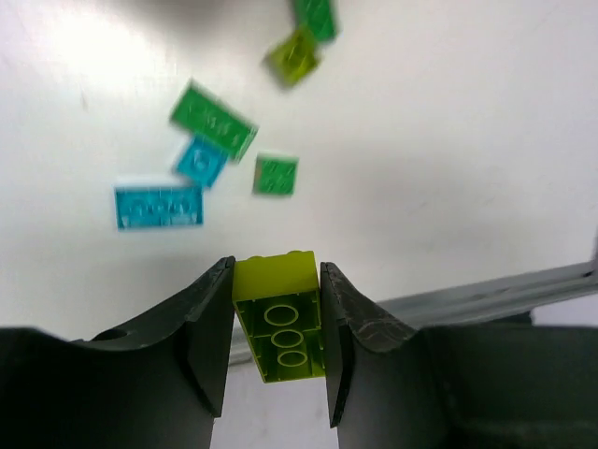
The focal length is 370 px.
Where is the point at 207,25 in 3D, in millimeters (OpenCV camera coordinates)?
(-65, -156, 281)

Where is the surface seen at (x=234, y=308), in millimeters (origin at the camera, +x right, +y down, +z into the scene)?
(-22, 30, 138)

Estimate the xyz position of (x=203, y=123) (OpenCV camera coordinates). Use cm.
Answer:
(-7.0, -8.2, 28.9)

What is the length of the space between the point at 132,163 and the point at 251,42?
13.6cm

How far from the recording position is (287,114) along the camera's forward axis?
321 mm

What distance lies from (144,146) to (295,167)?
0.123 m

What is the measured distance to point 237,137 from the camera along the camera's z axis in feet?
0.977

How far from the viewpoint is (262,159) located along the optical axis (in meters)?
0.305

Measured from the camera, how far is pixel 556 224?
19.46 inches

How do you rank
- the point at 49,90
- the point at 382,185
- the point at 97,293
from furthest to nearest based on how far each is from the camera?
the point at 382,185
the point at 97,293
the point at 49,90

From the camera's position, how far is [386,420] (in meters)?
0.058

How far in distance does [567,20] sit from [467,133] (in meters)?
0.179

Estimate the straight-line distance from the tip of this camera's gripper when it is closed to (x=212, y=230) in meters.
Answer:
0.185

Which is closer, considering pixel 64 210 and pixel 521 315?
pixel 64 210

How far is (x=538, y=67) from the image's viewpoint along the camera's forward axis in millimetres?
415

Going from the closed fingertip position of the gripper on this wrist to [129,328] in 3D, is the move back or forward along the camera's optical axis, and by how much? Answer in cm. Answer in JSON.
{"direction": "back", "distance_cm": 7.0}

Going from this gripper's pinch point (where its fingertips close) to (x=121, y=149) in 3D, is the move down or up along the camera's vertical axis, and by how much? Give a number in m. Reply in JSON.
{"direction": "up", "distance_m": 0.077}

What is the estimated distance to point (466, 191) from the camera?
420 millimetres

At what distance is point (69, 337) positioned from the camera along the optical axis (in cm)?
29.9

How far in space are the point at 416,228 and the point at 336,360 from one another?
33.4cm

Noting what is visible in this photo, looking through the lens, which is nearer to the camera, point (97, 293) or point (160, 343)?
point (160, 343)

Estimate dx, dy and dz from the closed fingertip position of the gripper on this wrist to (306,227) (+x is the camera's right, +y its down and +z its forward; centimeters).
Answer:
(2.0, -1.7, 20.6)

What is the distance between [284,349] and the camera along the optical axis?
0.164 m

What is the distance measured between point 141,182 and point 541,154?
1.513ft

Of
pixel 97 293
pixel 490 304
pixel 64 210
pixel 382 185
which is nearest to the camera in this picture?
pixel 64 210

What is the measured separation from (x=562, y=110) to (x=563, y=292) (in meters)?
0.270

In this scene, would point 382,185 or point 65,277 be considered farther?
point 382,185
